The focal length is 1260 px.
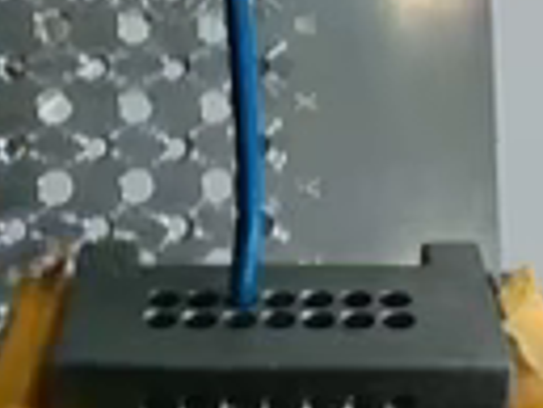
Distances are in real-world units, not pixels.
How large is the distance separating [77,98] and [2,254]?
4.2 centimetres

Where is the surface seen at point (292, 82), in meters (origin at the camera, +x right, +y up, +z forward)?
(0.005, 0.031, 0.317)

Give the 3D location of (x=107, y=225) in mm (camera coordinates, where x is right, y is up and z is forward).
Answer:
(-40, -5, 309)

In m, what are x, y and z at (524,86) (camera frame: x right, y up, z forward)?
(0.067, 0.031, 0.335)

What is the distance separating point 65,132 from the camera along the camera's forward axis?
1.005 ft

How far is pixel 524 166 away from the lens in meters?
0.336

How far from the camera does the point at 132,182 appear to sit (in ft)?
1.015

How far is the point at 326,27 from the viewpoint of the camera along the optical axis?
31.8cm

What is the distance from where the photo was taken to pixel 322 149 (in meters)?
0.317

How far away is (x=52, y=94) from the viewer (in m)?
0.308

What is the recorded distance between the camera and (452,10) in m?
0.323

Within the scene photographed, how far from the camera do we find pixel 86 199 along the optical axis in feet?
1.007

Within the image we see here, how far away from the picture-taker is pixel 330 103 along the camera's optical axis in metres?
0.317
